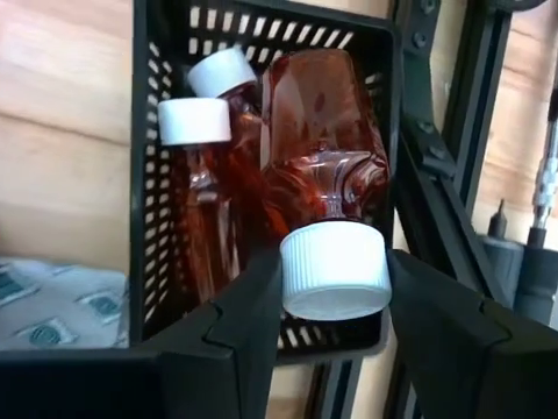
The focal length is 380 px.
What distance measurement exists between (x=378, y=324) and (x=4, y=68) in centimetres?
22.7

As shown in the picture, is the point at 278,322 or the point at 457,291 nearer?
the point at 457,291

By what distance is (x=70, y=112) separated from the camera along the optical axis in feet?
0.635

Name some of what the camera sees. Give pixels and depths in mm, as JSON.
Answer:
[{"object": "black slotted basket", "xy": [157, 175], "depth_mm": 169}]

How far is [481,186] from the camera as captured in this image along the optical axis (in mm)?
247

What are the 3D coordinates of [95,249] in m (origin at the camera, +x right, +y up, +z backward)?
(-0.094, -0.021, -0.201)

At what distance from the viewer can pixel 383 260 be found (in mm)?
101

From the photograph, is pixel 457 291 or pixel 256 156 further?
pixel 256 156

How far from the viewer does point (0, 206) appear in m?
0.189

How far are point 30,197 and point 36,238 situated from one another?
0.020 metres

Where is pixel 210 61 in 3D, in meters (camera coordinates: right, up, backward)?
(-0.031, 0.068, -0.175)

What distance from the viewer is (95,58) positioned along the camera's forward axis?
0.194m

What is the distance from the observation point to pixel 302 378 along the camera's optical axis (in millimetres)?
232

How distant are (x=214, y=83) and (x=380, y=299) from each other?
4.89 inches

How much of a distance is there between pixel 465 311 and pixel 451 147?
18.8 cm

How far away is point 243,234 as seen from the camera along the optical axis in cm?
17.5

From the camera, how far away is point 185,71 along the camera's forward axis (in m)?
0.196

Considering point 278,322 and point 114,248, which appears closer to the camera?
point 278,322
